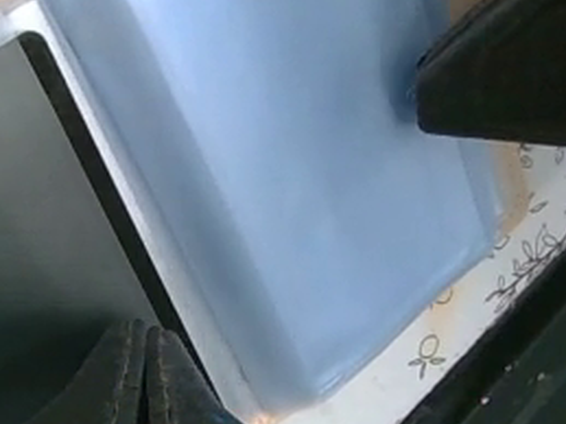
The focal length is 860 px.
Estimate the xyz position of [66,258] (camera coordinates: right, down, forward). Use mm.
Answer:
(-36, 8, 138)

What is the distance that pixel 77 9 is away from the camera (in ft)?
0.429

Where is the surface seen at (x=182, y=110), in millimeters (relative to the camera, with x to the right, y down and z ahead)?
(-17, -17, 143)

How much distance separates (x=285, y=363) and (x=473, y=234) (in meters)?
0.050

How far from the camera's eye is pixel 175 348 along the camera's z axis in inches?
4.97

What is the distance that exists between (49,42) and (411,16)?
0.237 ft

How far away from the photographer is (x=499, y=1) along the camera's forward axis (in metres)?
0.150

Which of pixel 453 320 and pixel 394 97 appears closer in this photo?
pixel 394 97

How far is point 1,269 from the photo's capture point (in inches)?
5.16

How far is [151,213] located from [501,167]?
0.094 meters

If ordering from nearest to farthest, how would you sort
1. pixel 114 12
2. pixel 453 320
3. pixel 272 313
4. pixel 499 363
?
pixel 114 12, pixel 272 313, pixel 453 320, pixel 499 363

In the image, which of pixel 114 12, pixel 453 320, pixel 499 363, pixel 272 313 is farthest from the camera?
pixel 499 363

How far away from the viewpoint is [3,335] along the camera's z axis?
0.134 m

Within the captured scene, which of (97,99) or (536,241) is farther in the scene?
(536,241)

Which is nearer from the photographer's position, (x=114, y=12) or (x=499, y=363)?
(x=114, y=12)

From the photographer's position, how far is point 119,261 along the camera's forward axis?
144mm

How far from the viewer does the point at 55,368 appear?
0.141 metres

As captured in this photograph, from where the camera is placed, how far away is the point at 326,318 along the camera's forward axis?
16.6 cm

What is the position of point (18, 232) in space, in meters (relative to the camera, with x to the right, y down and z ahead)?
(-0.042, 0.003, 0.132)

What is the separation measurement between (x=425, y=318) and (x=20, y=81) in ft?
0.370

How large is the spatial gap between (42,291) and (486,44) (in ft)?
0.279

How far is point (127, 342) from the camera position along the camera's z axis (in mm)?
130
